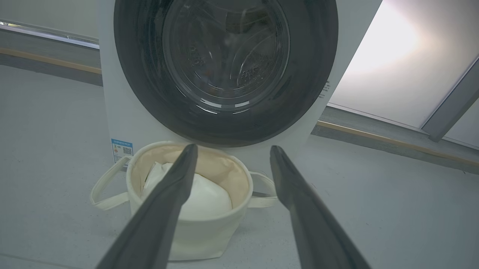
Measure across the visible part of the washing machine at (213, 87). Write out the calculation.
True size ≈ 60.7 cm
Endpoints: (103, 87), (335, 87)
Size in pixels = 335 - 103 = 232 px
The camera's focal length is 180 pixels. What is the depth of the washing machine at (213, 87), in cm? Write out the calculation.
Depth = focal length * true size / size in pixels = 180 * 60.7 / 232 = 47.1 cm
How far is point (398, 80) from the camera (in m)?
1.432
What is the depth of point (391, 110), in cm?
159.3
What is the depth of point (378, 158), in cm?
124.0
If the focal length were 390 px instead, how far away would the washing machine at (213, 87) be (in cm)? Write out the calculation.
Depth = focal length * true size / size in pixels = 390 * 60.7 / 232 = 102.0 cm
